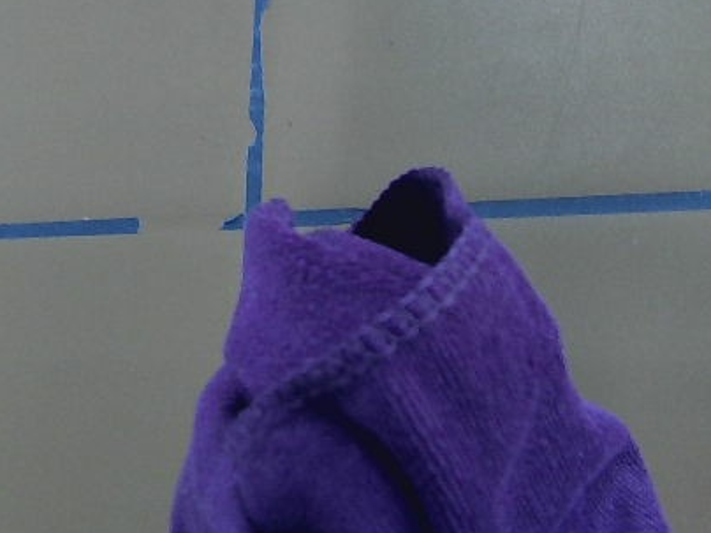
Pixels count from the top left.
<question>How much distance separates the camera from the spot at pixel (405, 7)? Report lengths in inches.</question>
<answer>18.4 in</answer>
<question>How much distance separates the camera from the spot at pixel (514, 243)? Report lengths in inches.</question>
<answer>17.0 in</answer>
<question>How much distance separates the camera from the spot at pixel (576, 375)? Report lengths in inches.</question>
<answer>16.3 in</answer>
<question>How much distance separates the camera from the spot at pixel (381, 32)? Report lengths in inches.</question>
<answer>18.5 in</answer>
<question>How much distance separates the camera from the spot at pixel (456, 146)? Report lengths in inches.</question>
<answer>17.6 in</answer>
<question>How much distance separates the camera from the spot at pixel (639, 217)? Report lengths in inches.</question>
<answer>16.5 in</answer>
